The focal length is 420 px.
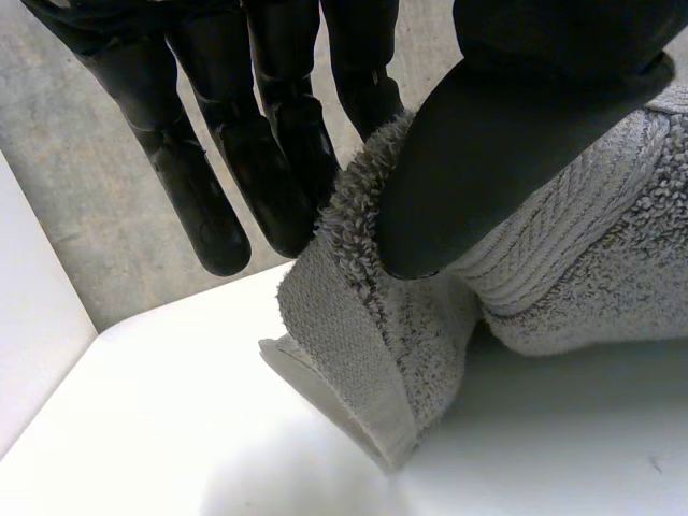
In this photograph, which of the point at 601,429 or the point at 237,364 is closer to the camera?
the point at 601,429

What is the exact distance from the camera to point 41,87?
1.752ft

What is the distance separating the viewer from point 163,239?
0.614m

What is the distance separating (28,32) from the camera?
516mm

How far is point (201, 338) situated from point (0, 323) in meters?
0.195

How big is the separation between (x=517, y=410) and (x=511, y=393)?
0.014 meters

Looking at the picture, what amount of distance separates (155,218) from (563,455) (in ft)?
1.883

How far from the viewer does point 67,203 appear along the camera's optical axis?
22.62 inches

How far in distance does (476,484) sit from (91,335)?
22.31 inches

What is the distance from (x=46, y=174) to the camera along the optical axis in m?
0.560

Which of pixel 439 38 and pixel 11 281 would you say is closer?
pixel 11 281

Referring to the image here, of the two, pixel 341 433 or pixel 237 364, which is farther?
pixel 237 364

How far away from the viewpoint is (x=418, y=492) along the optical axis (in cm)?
20.5

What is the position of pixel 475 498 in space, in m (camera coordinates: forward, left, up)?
(0.194, -0.060, -0.110)

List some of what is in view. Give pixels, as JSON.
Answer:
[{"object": "towel", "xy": [559, 258]}]

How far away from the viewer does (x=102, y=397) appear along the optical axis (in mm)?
400

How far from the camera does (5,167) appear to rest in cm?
52.6

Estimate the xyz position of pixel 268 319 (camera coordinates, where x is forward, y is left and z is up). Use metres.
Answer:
(0.462, 0.084, -0.064)
